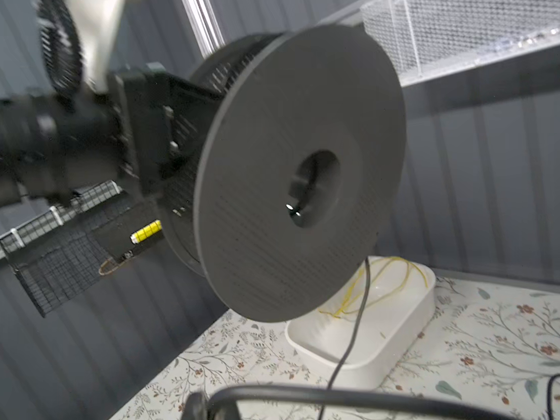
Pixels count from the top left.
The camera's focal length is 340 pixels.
100 millimetres: is the spot at pixel x=231, y=153 farther than that from the camera? True or false? Answer: true
If I'm looking through this camera, how far away is the spot at pixel x=420, y=117? Roughly is fine. Reply in plain English. Answer: The depth is 630 millimetres.
I'd like the distance from the camera to the spot at pixel x=259, y=290. Roughly is fine. Reply in plain English. Answer: The spot at pixel x=259, y=290 sits about 239 millimetres away.
From this vantage point, how far off is the spot at pixel x=288, y=240? Roughly is fine. Reply in plain English. Answer: Approximately 244 millimetres.
I want the one farther from the camera, the spot at pixel x=507, y=278 or the spot at pixel x=268, y=90. Reply in plain English. Answer: The spot at pixel x=507, y=278 is further away.
